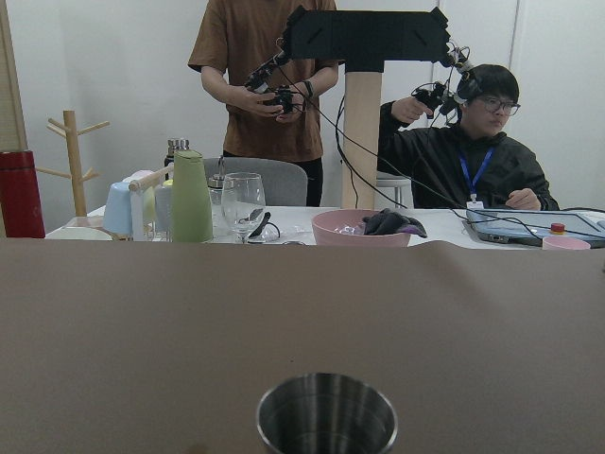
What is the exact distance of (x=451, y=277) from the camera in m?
0.568

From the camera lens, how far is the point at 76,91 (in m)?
2.457

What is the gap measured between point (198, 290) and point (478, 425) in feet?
1.083

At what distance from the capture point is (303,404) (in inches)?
6.69

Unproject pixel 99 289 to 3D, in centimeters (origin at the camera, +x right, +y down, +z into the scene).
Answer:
(-23.9, 7.1, 51.7)

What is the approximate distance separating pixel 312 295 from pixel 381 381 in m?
0.169

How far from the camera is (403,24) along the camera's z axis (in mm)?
1144

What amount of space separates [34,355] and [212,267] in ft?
0.798

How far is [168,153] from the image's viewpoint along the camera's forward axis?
40.97 inches

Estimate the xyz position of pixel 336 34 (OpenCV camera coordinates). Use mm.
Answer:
(87, -513, 1156)

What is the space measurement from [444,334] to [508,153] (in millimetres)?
1258

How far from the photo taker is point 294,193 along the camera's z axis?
1398 mm

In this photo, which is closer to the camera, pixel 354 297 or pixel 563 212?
pixel 354 297

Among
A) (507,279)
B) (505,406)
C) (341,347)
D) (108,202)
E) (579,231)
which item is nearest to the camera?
(505,406)

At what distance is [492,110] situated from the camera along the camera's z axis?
55.76 inches

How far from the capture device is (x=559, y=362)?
1.268 ft

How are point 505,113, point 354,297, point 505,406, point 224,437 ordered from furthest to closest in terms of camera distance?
point 505,113
point 354,297
point 505,406
point 224,437

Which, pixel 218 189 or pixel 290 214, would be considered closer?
pixel 218 189

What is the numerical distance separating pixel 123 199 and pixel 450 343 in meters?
0.630

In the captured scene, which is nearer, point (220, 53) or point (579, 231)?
point (579, 231)

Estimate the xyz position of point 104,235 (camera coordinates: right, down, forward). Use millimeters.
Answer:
(-380, 12, 841)

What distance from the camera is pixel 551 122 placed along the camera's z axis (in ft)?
8.373

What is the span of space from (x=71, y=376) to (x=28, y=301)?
17.7 cm
